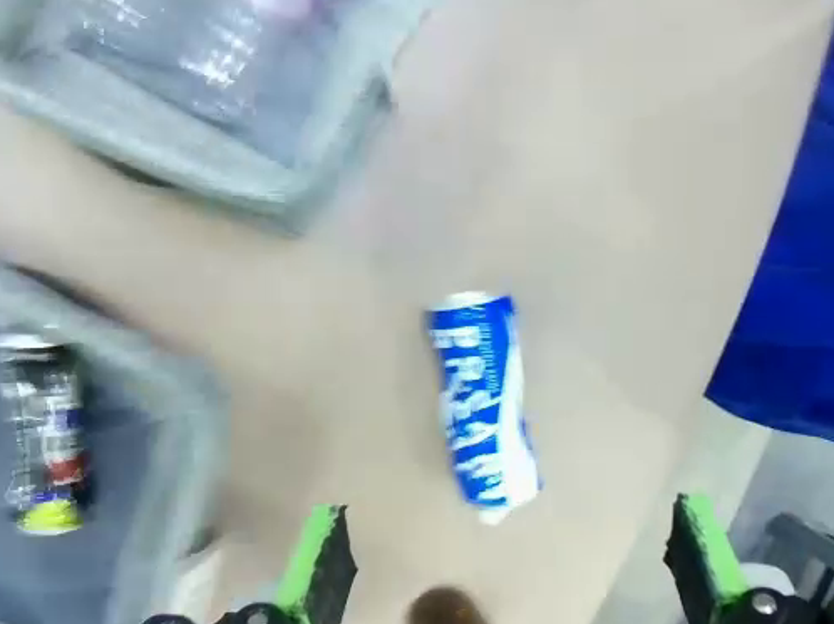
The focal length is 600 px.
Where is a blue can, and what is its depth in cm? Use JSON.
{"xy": [471, 328], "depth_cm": 32.8}
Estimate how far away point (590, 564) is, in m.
0.436
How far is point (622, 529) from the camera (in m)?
0.443
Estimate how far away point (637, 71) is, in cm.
39.8
